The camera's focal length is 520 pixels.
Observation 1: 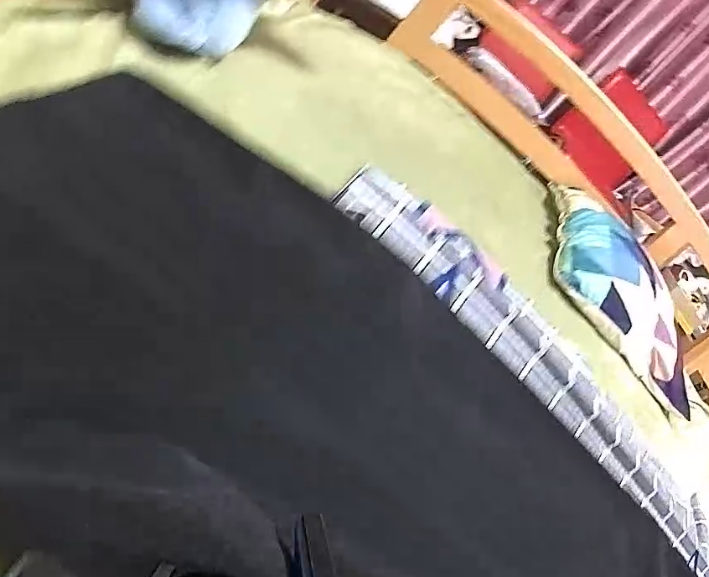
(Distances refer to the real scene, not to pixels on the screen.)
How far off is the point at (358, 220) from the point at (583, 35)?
82.3 inches
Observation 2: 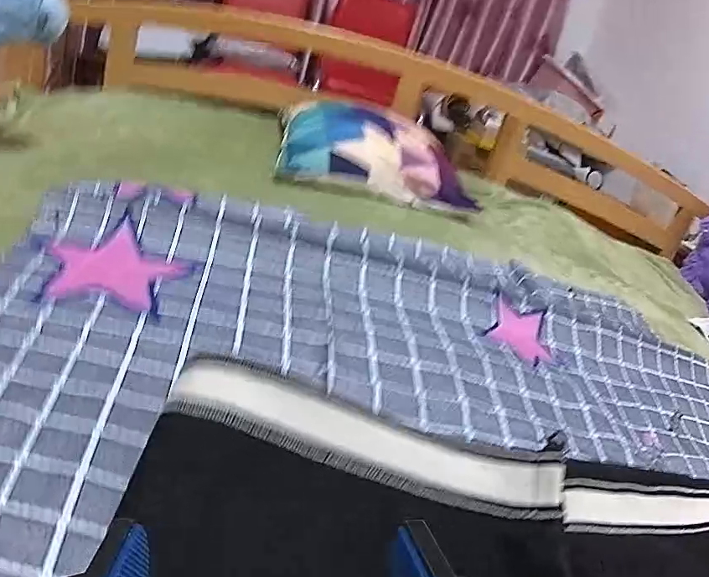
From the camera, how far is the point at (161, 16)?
38.7 inches
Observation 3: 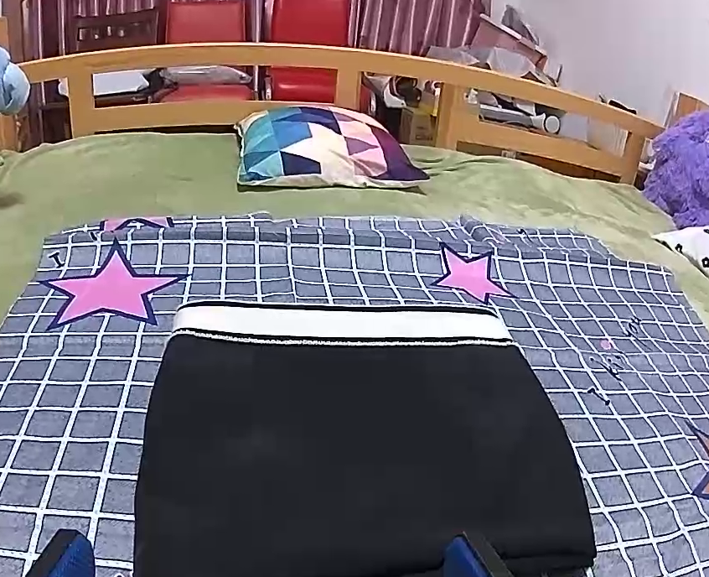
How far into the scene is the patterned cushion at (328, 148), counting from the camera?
39.1 inches
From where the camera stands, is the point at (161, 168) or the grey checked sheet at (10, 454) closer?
the grey checked sheet at (10, 454)
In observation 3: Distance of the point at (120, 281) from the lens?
23.6 inches
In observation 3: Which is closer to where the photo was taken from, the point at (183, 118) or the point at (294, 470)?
the point at (294, 470)
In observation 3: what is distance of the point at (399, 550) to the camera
10.9 inches
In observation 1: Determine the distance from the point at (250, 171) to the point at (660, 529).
19.7 inches
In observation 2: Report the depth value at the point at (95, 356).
14.4 inches
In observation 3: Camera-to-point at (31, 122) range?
75.4 inches
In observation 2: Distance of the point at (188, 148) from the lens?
34.3 inches
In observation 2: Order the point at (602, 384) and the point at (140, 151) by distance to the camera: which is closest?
the point at (602, 384)
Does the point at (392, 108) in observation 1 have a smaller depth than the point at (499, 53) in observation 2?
yes
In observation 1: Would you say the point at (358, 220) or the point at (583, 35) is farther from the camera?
the point at (583, 35)
